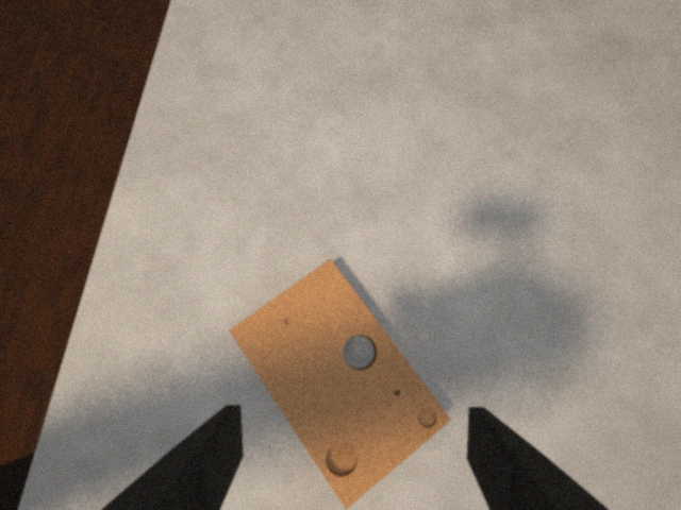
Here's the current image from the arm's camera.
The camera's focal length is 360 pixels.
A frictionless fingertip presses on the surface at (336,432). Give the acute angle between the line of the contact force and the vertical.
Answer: About 0°
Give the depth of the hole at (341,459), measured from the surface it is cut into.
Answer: About 9mm
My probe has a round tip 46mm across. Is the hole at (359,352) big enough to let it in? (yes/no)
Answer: No
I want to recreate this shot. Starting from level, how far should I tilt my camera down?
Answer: About 76°
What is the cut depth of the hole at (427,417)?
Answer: About 5mm
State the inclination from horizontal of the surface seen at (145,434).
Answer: About 0°
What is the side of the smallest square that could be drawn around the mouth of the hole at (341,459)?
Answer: About 25mm
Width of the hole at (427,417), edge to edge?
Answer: About 16mm
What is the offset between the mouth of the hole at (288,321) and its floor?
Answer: About 4mm
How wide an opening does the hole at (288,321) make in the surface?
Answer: About 7mm
